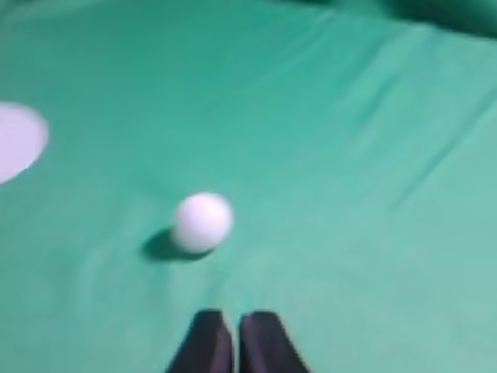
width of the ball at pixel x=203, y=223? Best guess: 4.0 cm.
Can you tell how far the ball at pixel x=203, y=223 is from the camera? Close to 52.0 cm.
